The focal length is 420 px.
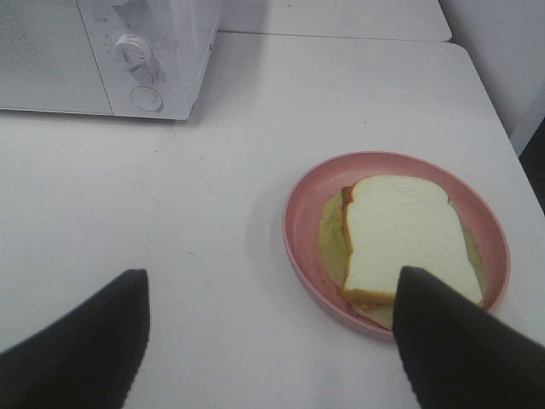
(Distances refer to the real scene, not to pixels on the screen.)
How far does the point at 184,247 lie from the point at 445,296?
1.148ft

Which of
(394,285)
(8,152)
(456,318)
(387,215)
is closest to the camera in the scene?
(456,318)

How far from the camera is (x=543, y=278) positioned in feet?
1.339

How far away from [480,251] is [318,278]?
0.158m

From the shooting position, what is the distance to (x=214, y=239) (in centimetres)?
42.9

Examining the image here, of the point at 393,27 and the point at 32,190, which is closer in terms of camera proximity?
the point at 32,190

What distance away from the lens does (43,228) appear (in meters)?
0.434

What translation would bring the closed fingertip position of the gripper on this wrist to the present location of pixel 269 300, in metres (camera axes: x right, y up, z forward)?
(-0.003, -0.071, 0.265)

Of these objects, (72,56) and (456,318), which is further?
(72,56)

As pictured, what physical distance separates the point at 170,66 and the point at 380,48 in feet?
1.185

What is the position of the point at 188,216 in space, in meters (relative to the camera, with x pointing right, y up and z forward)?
(-0.088, -0.030, 0.448)

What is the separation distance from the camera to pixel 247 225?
0.441 m

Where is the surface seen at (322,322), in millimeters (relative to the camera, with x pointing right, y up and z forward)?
(44, -117, 373)

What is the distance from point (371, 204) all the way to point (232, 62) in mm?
354

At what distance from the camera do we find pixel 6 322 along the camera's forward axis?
0.370 meters

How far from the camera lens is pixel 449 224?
383 millimetres

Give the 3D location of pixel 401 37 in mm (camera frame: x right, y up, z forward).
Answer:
(210, 244, 698)

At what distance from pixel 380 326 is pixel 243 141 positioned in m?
0.273

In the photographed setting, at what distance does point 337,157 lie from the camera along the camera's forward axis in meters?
0.468

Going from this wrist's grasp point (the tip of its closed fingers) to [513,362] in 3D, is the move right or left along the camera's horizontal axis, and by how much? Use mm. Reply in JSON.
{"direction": "right", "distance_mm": 40}

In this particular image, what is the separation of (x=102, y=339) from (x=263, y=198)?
379 millimetres

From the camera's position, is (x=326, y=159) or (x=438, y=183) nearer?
(x=438, y=183)

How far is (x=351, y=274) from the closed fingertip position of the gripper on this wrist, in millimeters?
243

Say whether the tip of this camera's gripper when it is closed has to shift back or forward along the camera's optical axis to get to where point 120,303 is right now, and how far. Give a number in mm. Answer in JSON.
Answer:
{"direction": "back", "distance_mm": 23}

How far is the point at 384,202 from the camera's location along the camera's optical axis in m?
0.399

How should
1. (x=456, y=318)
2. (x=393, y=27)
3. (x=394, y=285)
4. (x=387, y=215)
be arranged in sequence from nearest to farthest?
1. (x=456, y=318)
2. (x=394, y=285)
3. (x=387, y=215)
4. (x=393, y=27)

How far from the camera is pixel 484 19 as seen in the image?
65.8 centimetres
